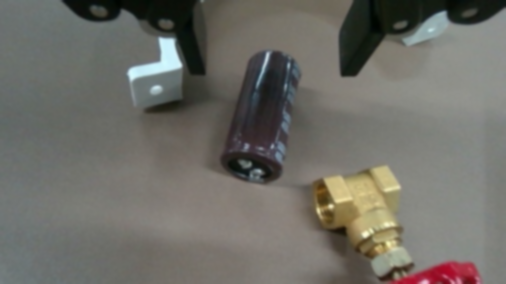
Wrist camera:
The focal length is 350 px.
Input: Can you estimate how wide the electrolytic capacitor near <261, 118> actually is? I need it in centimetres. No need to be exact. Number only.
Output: 3
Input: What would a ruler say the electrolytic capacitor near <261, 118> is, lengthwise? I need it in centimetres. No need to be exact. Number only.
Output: 7
